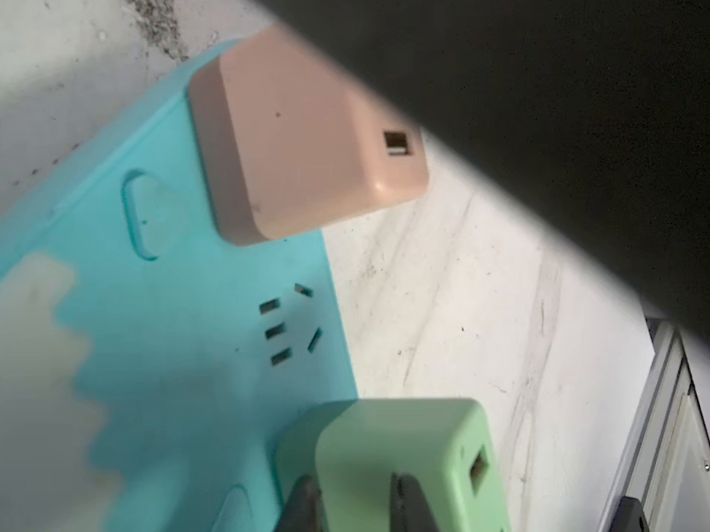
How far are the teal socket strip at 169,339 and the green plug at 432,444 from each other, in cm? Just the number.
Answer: 5.7
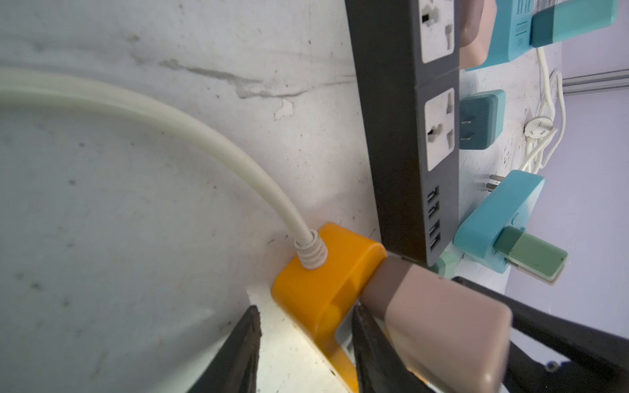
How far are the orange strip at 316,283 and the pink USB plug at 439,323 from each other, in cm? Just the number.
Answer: 4.5
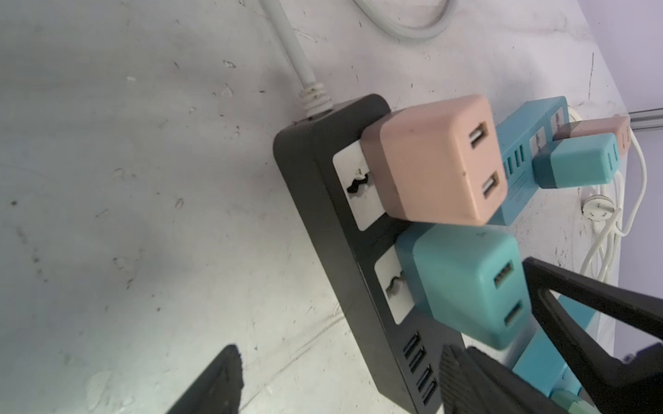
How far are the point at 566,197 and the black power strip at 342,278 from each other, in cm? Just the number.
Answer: 37.3
